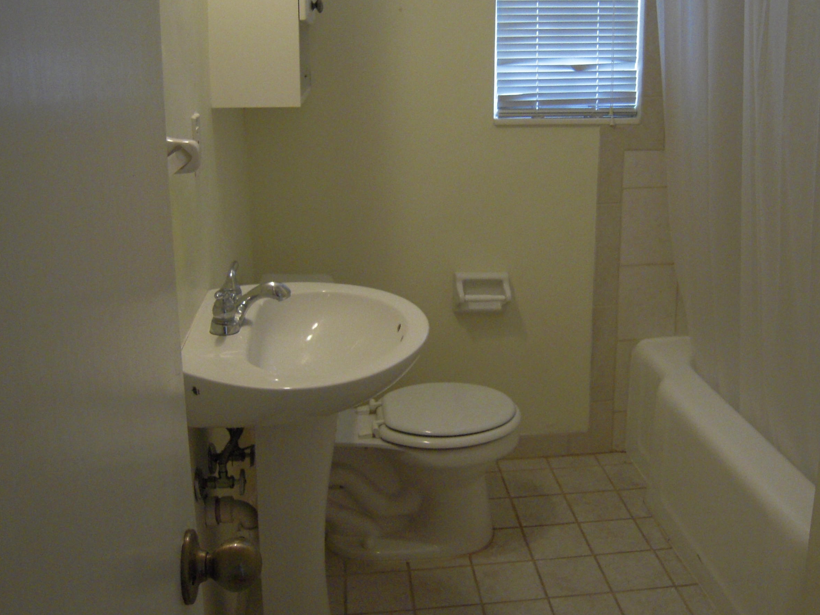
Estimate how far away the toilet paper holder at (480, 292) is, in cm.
262.4
